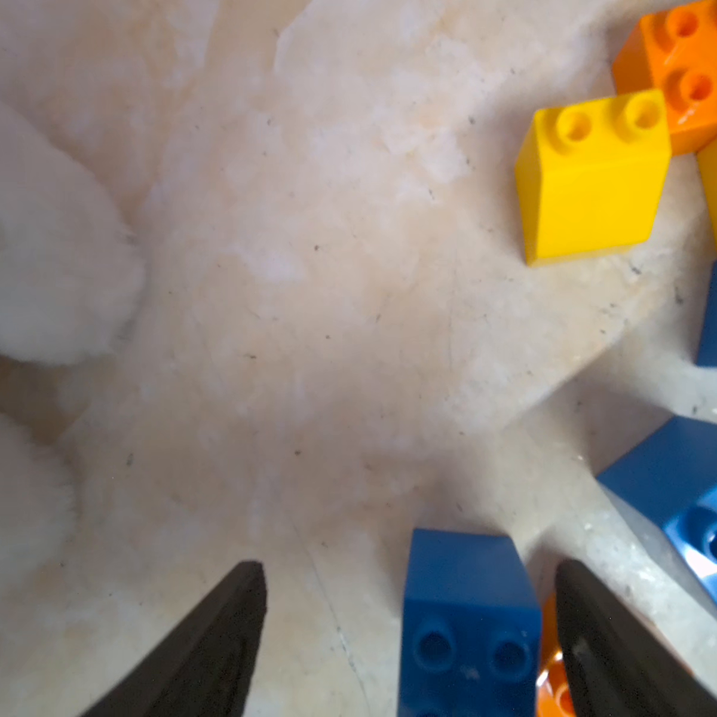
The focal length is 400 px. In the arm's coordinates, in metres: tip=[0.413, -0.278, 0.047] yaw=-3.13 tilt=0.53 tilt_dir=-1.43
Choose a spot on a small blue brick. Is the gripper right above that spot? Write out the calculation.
Small blue brick: pixel (468, 620)
Spot straight below the gripper: (406, 581)
Error right in the image ~ 0.014 m
Error up in the image ~ -0.002 m
Image right, in the arm's axes = (cos(yaw), sin(yaw)) = (cos(-3.13), sin(-3.13)) = (-1.000, -0.012)
Image up, in the arm's axes = (-sin(yaw), cos(yaw)) = (0.012, -1.000)
Move = error right * image right + error up * image up = 0.014 * (-1.000, -0.012) + (-0.002) * (0.012, -1.000) = (-0.014, 0.002) m
Target = tip + move = (0.413, -0.278) + (-0.014, 0.002) = (0.399, -0.276) m
Distance to move = sqrt((-0.014)**2 + 0.002**2) = 0.014 m
Lined up (within 0.02 m)? 0.014 < 0.02, so yes
